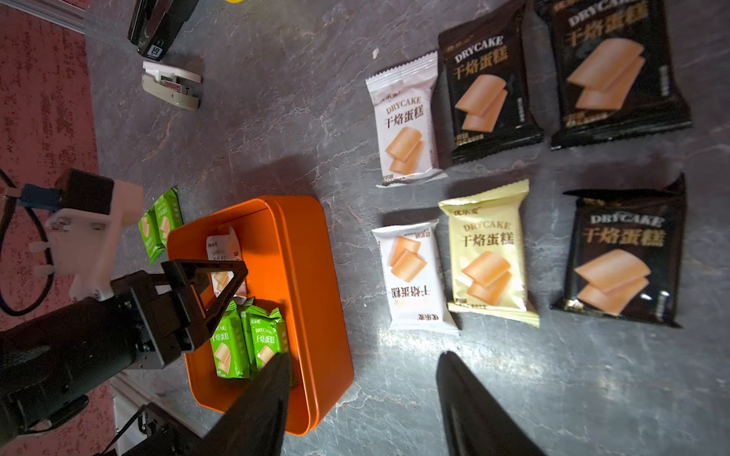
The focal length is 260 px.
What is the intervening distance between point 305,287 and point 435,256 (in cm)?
10.7

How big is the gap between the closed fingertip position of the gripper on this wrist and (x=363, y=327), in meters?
0.151

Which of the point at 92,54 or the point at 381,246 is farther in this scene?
the point at 92,54

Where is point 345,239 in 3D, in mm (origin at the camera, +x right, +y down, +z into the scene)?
(-14, 13, 243)

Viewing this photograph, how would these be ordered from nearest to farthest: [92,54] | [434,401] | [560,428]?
[560,428] → [434,401] → [92,54]

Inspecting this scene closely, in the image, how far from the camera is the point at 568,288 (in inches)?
5.85

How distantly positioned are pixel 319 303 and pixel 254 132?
0.197 meters

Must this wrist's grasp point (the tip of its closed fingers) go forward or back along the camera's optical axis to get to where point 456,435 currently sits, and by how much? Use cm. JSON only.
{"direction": "back", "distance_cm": 1.7}

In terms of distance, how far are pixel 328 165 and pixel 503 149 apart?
0.148 metres

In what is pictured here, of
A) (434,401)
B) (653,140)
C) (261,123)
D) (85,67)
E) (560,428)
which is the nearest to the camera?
(653,140)

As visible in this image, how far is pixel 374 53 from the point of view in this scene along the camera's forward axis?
214 mm

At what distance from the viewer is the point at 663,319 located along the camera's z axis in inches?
5.14

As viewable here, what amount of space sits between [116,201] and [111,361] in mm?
111

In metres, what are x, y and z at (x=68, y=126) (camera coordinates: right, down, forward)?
(-0.633, -0.197, 0.554)

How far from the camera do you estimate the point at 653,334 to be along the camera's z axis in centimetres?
14.3

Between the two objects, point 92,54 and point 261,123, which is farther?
point 92,54

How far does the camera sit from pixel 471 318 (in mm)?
192

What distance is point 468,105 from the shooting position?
0.551 ft

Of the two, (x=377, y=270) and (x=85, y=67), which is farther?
(x=85, y=67)

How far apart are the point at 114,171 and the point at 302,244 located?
0.539 m

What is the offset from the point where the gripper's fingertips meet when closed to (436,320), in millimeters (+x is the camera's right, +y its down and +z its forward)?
(56, 16, 95)

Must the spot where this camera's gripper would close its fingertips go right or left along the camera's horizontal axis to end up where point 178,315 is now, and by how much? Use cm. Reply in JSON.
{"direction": "left", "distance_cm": 14.1}

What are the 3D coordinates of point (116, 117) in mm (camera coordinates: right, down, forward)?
(-463, -187, 484)

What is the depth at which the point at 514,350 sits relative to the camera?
0.179 meters

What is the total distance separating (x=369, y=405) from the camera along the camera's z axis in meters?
0.243

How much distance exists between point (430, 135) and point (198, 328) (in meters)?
0.224

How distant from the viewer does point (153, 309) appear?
185mm
